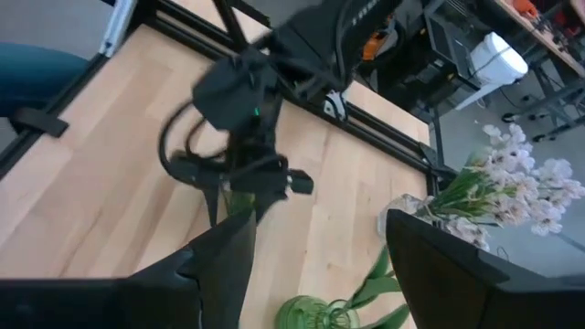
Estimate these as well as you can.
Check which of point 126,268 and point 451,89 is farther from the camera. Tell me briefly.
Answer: Point 451,89.
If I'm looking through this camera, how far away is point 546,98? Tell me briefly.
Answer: Point 546,98 sits about 122.1 in away.
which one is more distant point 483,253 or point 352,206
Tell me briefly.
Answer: Probably point 352,206.
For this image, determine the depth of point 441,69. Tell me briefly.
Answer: The camera is 80.8 in from point 441,69.
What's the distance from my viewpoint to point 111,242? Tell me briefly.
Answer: Close to 14.9 in.
